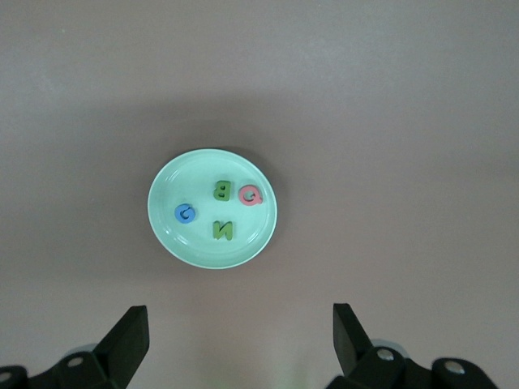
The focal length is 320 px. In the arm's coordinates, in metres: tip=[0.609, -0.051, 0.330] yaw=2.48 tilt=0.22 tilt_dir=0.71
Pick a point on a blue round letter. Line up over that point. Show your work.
Blue round letter: pixel (186, 214)
Spot straight below the gripper: (261, 164)
Offset right in the image ~ -0.120 m
Offset up in the image ~ -0.080 m
Image right, in the arm's axes = (cos(yaw), sin(yaw)) = (cos(2.48), sin(2.48)) = (-0.789, 0.614)
Image up, in the arm's axes = (-sin(yaw), cos(yaw)) = (-0.614, -0.789)
Move = offset right * image right + offset up * image up = -0.120 * (-0.789, 0.614) + (-0.080) * (-0.614, -0.789) = (0.144, -0.011) m
New position = tip + move = (0.609, -0.051) + (0.144, -0.011) = (0.753, -0.062) m
Length of the move = sqrt(0.144**2 + (-0.011)**2) = 0.144 m
Already lined up (within 0.02 m)? 0.144 >= 0.02, so no
